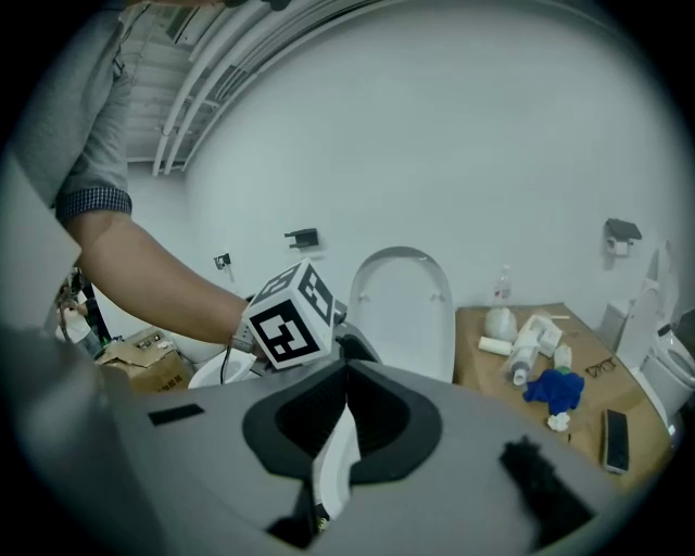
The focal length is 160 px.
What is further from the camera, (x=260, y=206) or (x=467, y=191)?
(x=260, y=206)

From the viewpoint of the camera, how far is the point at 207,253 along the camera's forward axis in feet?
5.407

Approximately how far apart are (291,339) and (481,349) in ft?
1.845

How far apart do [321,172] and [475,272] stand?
91.0 centimetres

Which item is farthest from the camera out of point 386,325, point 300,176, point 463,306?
point 300,176

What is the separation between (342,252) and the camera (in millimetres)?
878

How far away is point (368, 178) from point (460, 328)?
780mm

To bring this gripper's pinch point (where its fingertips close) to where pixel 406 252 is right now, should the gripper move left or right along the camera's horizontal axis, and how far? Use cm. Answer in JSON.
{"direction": "right", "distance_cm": 18.9}

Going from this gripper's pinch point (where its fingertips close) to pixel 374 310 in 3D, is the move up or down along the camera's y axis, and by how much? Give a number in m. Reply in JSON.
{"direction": "down", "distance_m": 0.065}

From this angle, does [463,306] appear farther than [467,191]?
Yes

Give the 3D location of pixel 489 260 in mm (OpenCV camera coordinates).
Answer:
(599, -75, 581)

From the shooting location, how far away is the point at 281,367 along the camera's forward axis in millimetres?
141

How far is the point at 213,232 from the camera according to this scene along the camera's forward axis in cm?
146.6

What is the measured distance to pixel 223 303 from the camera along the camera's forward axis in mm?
161

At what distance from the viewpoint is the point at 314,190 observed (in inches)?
33.07

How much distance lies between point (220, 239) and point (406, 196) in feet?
5.789

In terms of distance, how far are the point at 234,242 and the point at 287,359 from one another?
1610mm

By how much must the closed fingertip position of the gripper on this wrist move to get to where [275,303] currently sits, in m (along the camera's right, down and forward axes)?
(-0.054, -0.032, 0.018)

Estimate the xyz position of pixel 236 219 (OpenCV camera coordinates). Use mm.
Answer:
(-1002, -504, 1216)

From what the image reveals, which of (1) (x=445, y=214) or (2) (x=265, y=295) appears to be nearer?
(2) (x=265, y=295)

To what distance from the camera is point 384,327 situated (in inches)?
22.64

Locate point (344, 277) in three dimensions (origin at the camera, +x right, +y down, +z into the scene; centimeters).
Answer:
(-3.4, 0.0, 91.7)

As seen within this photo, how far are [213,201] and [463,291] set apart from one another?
2254 millimetres

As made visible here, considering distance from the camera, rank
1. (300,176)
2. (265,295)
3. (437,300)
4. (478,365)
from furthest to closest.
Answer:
(300,176) > (437,300) > (478,365) > (265,295)

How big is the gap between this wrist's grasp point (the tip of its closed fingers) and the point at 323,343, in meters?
0.029

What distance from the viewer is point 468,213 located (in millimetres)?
574

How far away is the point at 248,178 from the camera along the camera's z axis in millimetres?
1034
